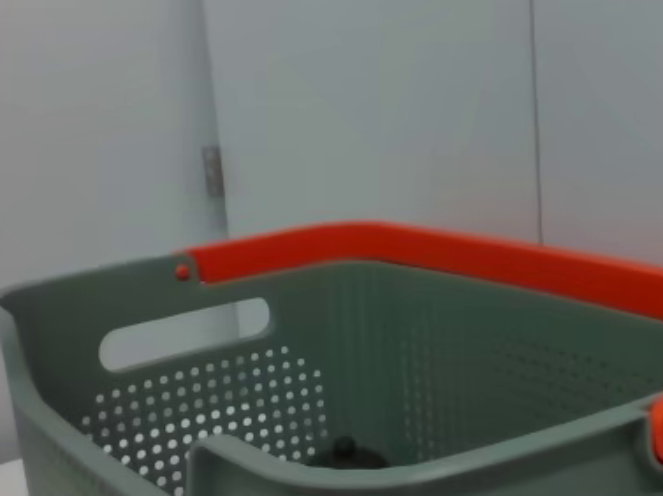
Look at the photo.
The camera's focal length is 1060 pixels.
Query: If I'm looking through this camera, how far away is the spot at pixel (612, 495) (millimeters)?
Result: approx. 337 mm
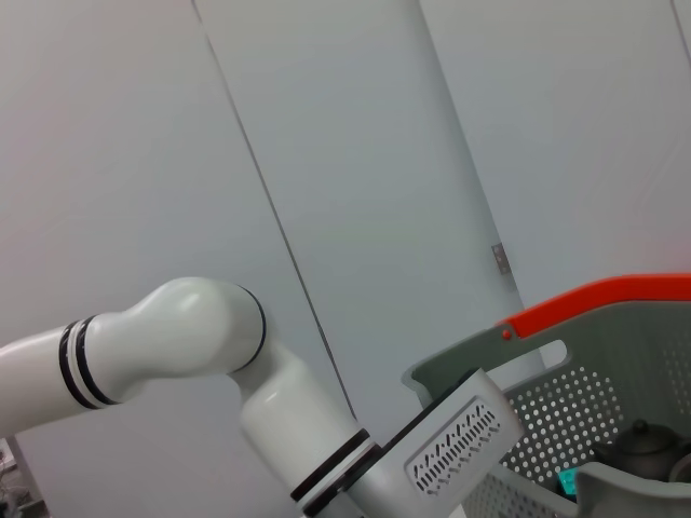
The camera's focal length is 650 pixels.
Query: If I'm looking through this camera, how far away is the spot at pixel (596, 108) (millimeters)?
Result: approx. 599 mm
